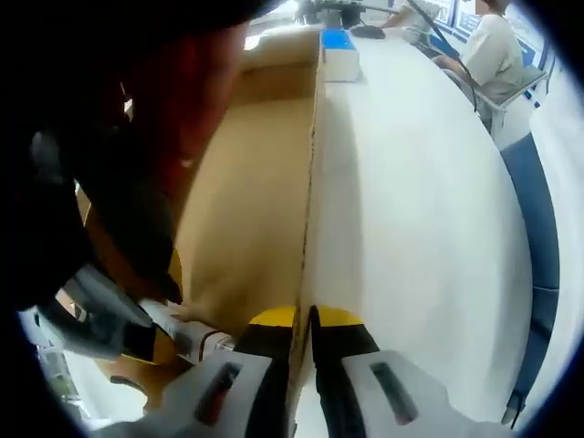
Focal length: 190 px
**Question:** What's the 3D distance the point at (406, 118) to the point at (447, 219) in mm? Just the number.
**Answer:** 130

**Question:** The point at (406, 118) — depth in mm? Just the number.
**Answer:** 180

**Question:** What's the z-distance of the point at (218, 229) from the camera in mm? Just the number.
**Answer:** 153

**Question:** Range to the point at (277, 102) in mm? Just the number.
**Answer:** 193

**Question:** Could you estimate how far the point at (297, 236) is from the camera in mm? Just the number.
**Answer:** 145

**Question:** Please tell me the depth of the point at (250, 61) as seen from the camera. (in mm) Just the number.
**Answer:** 151

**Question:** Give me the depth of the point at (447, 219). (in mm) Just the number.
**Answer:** 134

